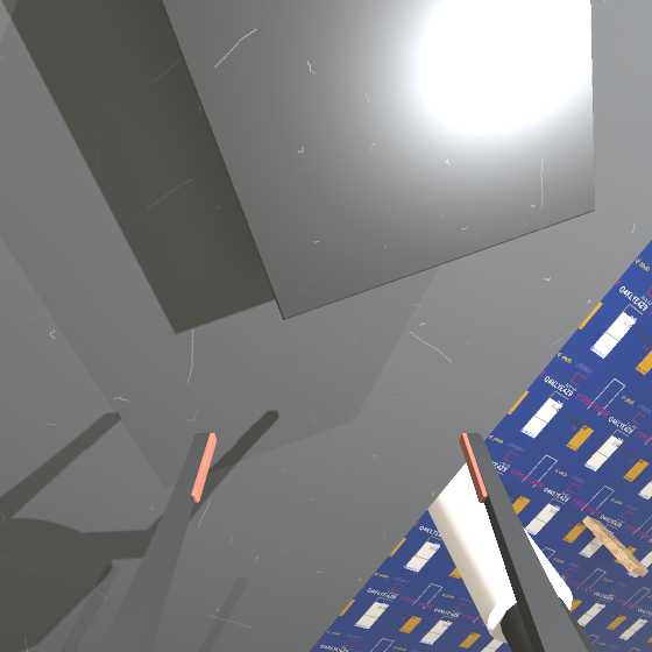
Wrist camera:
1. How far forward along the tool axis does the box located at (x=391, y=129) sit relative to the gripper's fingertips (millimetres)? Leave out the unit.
50
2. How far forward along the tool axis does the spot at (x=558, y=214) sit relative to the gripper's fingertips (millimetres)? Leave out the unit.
53
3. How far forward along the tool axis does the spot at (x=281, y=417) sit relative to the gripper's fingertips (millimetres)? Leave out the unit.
85
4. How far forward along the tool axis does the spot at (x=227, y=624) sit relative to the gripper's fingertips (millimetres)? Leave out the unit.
20
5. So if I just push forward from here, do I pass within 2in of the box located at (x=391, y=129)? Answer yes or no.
no
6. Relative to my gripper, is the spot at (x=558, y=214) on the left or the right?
right
